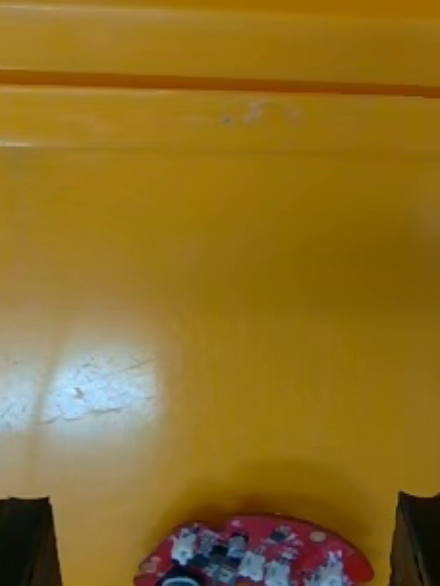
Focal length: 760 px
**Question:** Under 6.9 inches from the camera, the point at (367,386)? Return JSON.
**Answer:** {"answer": false}

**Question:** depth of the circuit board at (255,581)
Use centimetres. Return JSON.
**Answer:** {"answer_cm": 31.6}

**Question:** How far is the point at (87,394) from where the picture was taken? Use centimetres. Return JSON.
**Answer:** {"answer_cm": 28.3}

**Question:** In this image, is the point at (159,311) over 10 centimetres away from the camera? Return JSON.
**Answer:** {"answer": true}

